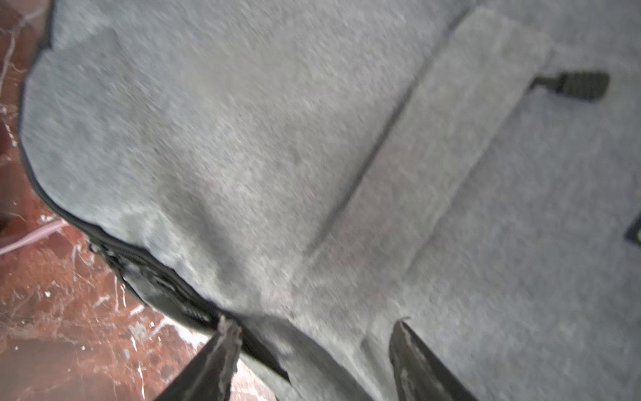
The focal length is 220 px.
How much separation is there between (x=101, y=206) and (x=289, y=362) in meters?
0.160

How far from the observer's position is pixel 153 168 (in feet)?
0.437

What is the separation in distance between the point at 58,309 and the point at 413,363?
1.083 ft

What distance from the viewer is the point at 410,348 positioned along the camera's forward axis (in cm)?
7.6

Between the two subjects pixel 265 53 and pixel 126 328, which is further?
pixel 126 328

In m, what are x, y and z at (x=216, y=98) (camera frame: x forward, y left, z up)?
(0.128, 0.055, 0.055)

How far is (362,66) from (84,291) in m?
0.309

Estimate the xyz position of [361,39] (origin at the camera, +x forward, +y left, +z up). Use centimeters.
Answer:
(11.6, -2.5, 7.8)

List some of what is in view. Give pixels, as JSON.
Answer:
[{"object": "dark zipper", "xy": [194, 310]}]

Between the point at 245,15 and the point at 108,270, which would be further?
the point at 108,270

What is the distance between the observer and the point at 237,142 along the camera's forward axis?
128 mm

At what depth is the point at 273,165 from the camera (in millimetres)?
129

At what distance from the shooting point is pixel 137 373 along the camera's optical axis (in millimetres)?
207

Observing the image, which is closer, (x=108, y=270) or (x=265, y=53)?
(x=265, y=53)

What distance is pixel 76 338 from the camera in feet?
0.722

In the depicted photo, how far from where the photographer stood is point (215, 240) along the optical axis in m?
0.142

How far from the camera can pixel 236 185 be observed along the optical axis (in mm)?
133
